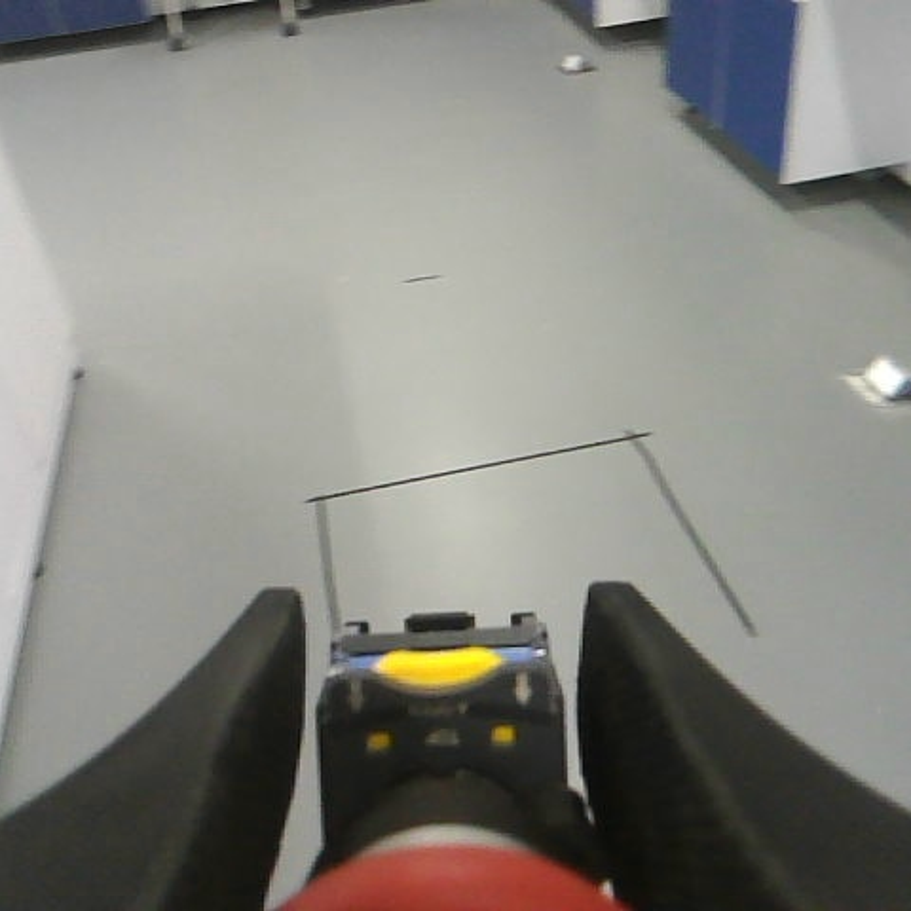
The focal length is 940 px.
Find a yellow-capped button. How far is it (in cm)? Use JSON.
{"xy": [456, 665], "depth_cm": 11.5}
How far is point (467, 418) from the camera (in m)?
1.832
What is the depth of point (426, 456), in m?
1.754
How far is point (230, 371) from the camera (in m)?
2.049
